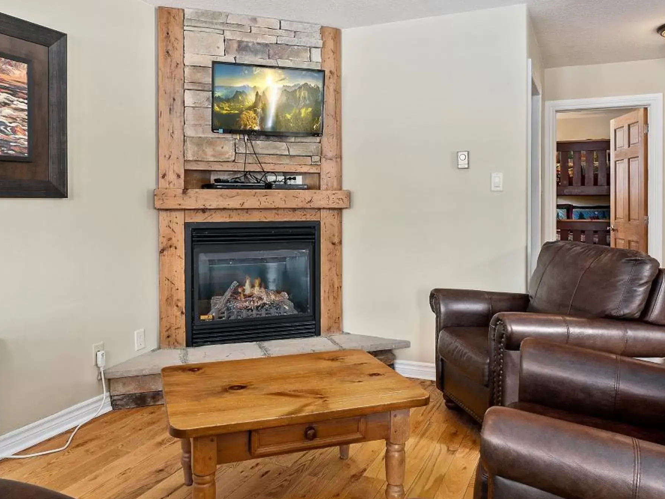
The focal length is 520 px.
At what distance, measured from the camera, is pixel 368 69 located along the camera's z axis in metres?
3.54

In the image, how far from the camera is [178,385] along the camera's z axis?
1978 mm

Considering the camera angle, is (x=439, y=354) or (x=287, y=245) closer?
(x=439, y=354)

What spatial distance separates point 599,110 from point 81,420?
4.63 meters

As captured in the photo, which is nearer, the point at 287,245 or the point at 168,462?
the point at 168,462

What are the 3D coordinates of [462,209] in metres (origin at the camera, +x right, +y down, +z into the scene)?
(0.85, -0.27, 3.39)

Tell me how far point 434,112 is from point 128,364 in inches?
97.1

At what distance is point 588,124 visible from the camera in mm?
6521

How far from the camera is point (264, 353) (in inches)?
129

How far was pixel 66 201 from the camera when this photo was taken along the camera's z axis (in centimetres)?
271

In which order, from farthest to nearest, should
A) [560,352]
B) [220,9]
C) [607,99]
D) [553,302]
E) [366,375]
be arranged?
[607,99]
[220,9]
[553,302]
[366,375]
[560,352]

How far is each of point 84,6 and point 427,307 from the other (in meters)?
2.72

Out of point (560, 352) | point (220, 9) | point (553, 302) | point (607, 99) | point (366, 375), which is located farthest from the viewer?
point (607, 99)

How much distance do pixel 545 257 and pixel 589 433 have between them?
1.98 meters

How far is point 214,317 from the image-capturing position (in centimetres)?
347

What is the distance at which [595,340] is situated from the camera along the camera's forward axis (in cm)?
219

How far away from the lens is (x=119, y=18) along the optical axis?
294cm

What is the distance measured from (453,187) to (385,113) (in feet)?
2.27

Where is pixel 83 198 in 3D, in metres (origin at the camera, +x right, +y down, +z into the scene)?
(-1.35, -0.28, 2.80)

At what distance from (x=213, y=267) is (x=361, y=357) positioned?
1500 millimetres

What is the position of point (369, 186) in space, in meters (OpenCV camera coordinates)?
(0.26, -0.45, 3.60)

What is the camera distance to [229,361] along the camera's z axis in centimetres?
226

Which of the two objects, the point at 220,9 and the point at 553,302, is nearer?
the point at 553,302
